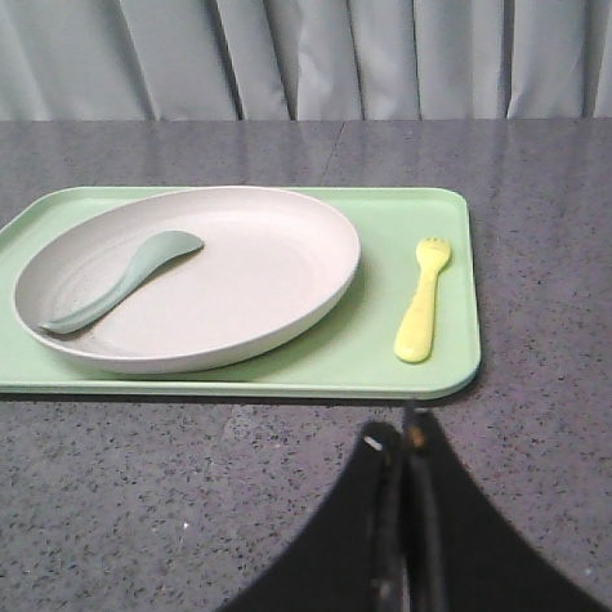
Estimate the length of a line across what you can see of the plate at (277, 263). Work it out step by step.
True span ≈ 21.7 cm
Edges: (15, 305), (358, 256)
Apparent span = √((358 − 15)² + (305 − 256)²) = 346 px
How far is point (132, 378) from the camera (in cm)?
36.7
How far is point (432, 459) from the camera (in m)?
0.095
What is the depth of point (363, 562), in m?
0.071
